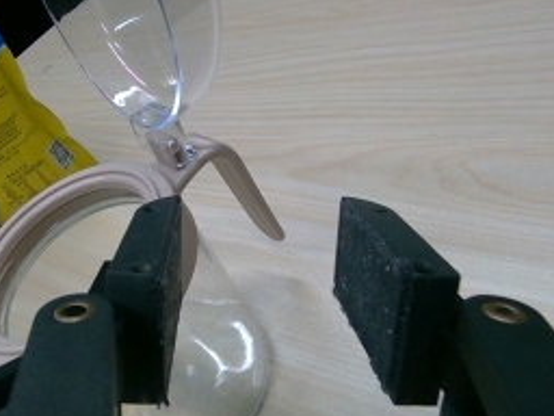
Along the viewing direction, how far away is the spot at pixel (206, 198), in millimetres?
283 mm
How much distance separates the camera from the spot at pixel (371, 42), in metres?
0.343 m
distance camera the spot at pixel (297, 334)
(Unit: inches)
8.0 in
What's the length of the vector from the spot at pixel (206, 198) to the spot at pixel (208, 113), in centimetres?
9.1 cm
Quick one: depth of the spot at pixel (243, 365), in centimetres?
20.1 cm
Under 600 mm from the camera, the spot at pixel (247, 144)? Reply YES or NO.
YES
